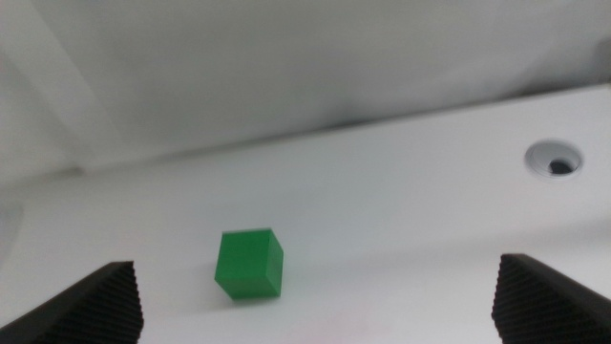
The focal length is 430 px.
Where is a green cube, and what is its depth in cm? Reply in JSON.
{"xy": [249, 265], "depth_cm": 39.7}
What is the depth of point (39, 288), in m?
0.489
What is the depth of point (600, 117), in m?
0.473
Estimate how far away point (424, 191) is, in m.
0.461
